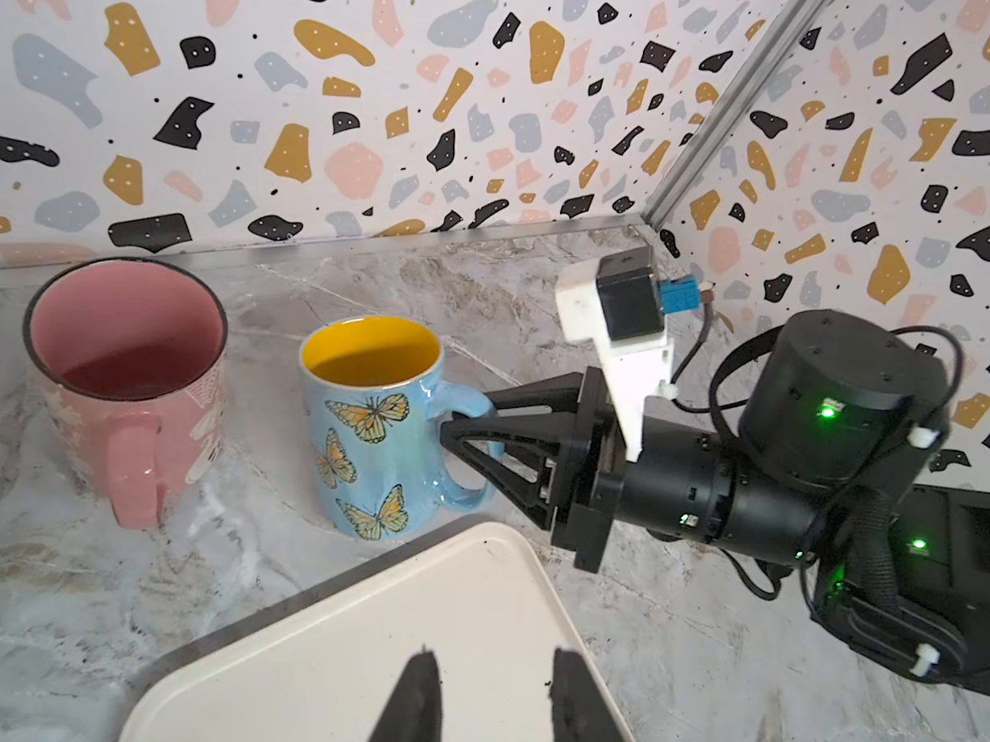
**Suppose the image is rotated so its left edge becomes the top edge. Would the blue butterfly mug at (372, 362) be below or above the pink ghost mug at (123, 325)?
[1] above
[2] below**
[2]

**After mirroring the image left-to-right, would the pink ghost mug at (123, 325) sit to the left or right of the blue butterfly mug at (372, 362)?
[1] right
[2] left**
[1]

